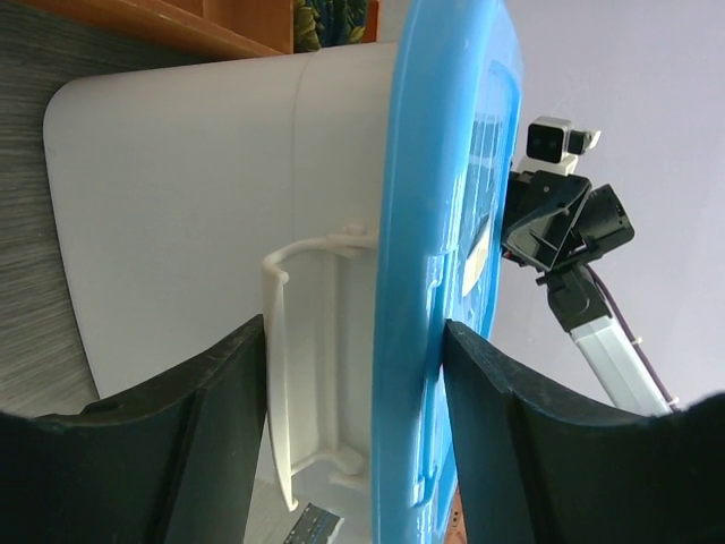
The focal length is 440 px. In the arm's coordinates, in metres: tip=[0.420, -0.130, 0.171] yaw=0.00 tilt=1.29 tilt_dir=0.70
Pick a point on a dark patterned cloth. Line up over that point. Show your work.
Dark patterned cloth: at (325, 23)
Spot straight below the gripper: (43, 281)
Offset right in the image ~ 0.186 m
Offset up in the image ~ 0.157 m
Image right, in the arm's axes = (cos(yaw), sin(yaw)) = (cos(0.00), sin(0.00)) = (1.000, 0.000)
Image up, in the arm's axes = (-sin(yaw), cos(yaw)) = (0.000, 1.000)
Move = offset right * image right + offset up * image up = 0.186 * (1.000, 0.000) + 0.157 * (0.000, 1.000) = (0.186, 0.157) m
New position = tip + move = (0.420, -0.130) + (0.186, 0.157) = (0.606, 0.027) m
Length of the move = sqrt(0.186**2 + 0.157**2) = 0.243 m
Already lined up (within 0.02 m)? 0.243 >= 0.02, so no
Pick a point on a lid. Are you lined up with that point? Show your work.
Lid: at (457, 84)
Spot straight below the gripper: (43, 281)
Offset right in the image ~ -0.017 m (measured parallel to the ground, though from here the point appears right of the landing spot)
Offset up in the image ~ 0.071 m
Image right, in the arm's axes = (cos(yaw), sin(yaw)) = (cos(0.00), sin(0.00)) = (1.000, 0.000)
Image up, in the arm's axes = (-sin(yaw), cos(yaw)) = (0.000, 1.000)
Move = offset right * image right + offset up * image up = -0.017 * (1.000, 0.000) + 0.071 * (0.000, 1.000) = (-0.017, 0.071) m
New position = tip + move = (0.420, -0.130) + (-0.017, 0.071) = (0.403, -0.059) m
Length of the move = sqrt((-0.017)**2 + 0.071**2) = 0.073 m
Lined up (within 0.02 m)? 0.073 >= 0.02, so no
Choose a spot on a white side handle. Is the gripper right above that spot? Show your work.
White side handle: at (306, 444)
Spot straight below the gripper: (43, 281)
Offset right in the image ~ -0.010 m (measured parallel to the ground, though from here the point appears right of the landing spot)
Offset up in the image ~ -0.043 m
Image right, in the arm's axes = (cos(yaw), sin(yaw)) = (cos(0.00), sin(0.00)) = (1.000, 0.000)
Image up, in the arm's axes = (-sin(yaw), cos(yaw)) = (0.000, 1.000)
Move = offset right * image right + offset up * image up = -0.010 * (1.000, 0.000) + (-0.043) * (0.000, 1.000) = (-0.010, -0.043) m
New position = tip + move = (0.420, -0.130) + (-0.010, -0.043) = (0.410, -0.173) m
Length of the move = sqrt((-0.010)**2 + (-0.043)**2) = 0.044 m
Lined up (within 0.02 m)? 0.044 >= 0.02, so no
